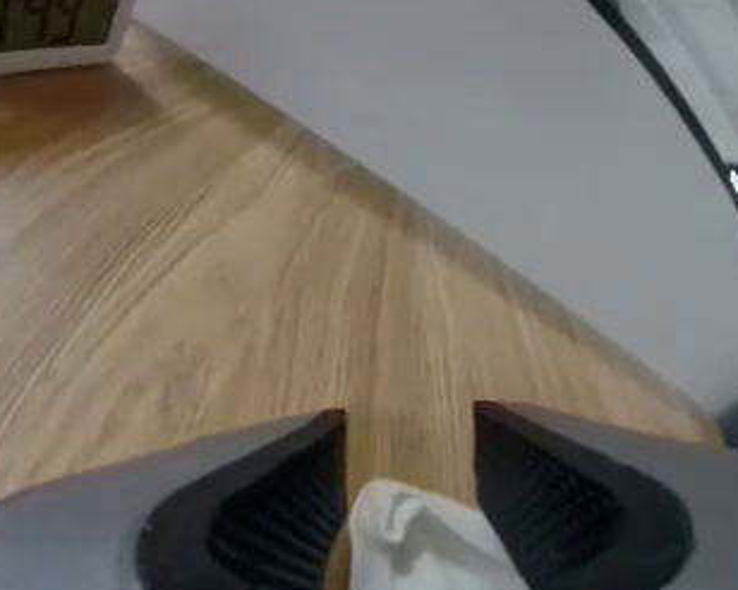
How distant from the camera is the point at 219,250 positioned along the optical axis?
0.169 meters

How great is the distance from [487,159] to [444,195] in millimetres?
54

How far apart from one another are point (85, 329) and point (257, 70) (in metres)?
0.256

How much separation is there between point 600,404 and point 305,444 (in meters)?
0.331

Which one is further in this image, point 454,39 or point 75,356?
point 454,39

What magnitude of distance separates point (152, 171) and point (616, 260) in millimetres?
443

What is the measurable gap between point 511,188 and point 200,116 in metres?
0.274

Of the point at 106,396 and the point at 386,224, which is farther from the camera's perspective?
the point at 386,224

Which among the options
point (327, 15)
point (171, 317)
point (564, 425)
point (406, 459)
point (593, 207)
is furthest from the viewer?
point (593, 207)

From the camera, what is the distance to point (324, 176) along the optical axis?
0.269 meters

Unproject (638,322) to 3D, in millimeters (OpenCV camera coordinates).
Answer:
(367, 50, 426)

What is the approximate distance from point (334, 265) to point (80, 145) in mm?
152

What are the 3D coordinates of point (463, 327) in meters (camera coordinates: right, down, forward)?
(0.067, 0.024, 0.253)

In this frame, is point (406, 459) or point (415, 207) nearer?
point (406, 459)

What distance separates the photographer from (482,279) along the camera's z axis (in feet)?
1.051

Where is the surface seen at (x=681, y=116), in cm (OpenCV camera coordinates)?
(29.4, -15.8, 24.2)

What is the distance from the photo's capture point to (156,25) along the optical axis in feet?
0.795

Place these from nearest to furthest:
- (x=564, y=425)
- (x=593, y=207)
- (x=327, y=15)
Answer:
(x=564, y=425), (x=327, y=15), (x=593, y=207)

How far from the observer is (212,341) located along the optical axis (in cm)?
14.1

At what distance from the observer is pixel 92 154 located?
0.150m

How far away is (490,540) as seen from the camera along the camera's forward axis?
0.493 ft

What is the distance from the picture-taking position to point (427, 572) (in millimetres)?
122

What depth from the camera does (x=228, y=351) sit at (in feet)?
0.469
